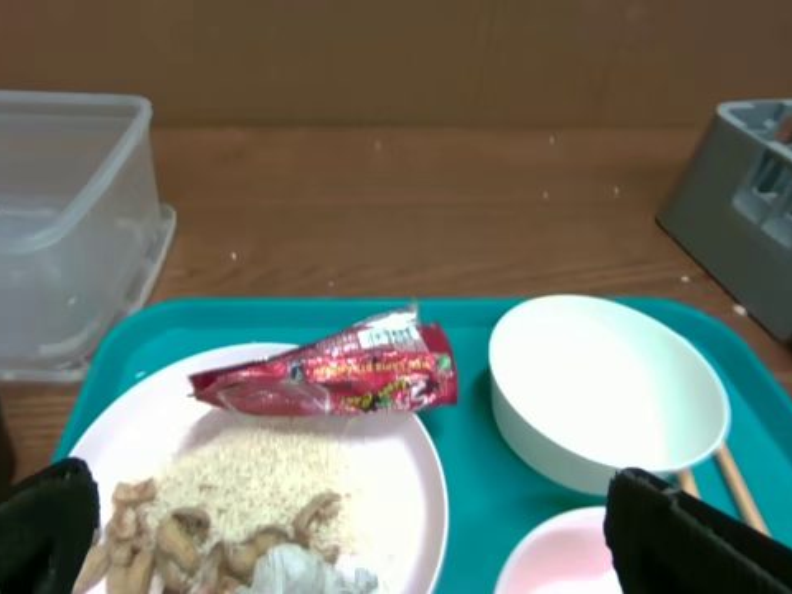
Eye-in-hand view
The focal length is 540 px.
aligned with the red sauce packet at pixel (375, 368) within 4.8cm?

No.

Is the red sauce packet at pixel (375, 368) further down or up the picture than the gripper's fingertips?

Up.

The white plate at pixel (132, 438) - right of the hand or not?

No.

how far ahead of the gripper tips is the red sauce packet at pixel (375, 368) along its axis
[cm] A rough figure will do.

16

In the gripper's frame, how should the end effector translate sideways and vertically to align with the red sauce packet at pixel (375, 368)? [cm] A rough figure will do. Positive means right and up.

[1, -8]

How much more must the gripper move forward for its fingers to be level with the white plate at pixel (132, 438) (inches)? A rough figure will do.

6

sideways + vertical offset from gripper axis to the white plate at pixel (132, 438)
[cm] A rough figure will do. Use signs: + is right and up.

[-12, -12]

